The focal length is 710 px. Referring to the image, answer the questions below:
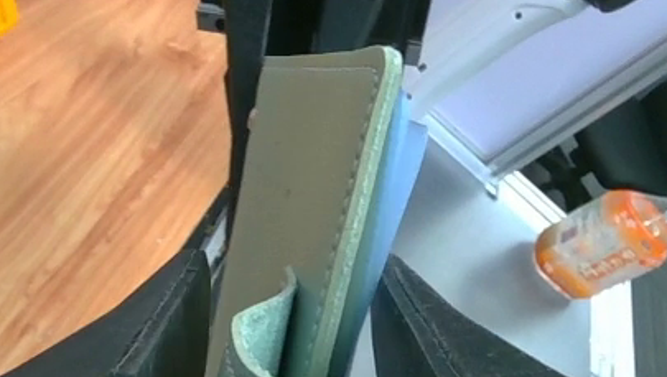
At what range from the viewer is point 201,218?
65.2 centimetres

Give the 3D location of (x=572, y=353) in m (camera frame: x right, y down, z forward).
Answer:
(0.299, 0.207, 0.919)

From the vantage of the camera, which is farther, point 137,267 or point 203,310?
point 137,267

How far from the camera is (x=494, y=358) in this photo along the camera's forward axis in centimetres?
9.2

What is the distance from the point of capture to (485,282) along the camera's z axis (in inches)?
34.58

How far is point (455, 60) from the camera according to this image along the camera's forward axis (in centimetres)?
61.5

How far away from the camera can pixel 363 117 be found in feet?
0.41

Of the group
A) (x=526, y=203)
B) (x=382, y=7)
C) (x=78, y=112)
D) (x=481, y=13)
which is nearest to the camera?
(x=382, y=7)

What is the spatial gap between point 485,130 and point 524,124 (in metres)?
0.05

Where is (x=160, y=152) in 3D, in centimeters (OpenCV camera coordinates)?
(-16.2, -3.4, 65.4)

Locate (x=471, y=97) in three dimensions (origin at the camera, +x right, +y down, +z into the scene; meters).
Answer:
(0.183, -0.122, 0.963)

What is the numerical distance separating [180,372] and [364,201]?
0.139 ft

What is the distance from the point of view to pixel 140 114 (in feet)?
2.17

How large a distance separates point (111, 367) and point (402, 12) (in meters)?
0.16

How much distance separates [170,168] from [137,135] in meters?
0.04

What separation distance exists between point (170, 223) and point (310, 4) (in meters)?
0.45

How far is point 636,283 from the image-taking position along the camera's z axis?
3121 mm

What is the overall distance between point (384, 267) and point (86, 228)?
48.2cm

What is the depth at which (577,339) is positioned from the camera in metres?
0.94

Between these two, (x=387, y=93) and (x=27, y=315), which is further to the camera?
(x=27, y=315)

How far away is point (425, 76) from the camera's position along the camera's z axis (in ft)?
2.09

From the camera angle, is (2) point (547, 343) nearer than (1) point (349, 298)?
No

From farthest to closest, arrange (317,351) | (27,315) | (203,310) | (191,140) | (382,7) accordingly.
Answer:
(191,140), (27,315), (382,7), (203,310), (317,351)
